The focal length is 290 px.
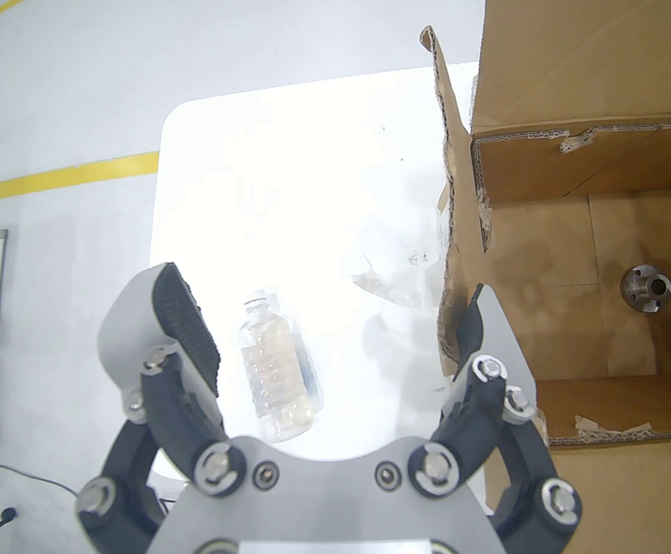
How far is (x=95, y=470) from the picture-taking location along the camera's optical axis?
1.106 m

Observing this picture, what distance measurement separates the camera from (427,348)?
365mm

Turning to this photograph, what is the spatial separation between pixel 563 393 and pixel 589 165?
230mm

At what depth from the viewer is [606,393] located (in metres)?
0.274

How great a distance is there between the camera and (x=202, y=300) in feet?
1.392

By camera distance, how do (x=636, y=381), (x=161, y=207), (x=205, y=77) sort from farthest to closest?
(x=205, y=77) > (x=161, y=207) > (x=636, y=381)

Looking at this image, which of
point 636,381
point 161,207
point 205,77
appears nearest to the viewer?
point 636,381

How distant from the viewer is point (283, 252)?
16.18 inches

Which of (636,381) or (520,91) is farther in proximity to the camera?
(636,381)

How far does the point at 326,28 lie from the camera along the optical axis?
3.663ft

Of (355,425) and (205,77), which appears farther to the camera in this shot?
(205,77)

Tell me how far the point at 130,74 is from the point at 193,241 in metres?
1.448

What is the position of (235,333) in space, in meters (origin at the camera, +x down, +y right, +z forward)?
(0.081, -0.143, 0.410)

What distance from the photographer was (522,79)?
0.631ft

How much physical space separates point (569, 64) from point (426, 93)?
250mm

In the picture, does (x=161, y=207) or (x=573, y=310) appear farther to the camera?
(x=161, y=207)

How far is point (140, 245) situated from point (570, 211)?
1.390 metres

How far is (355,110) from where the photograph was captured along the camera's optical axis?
16.40 inches

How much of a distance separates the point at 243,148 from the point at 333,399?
1.290 ft

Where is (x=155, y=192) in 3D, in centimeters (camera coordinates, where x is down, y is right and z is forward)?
(-36.4, -77.3, 119.0)

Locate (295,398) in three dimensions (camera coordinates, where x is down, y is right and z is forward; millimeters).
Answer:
(153, -50, 361)

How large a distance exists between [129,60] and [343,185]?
5.311 feet

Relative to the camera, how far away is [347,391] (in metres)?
0.376
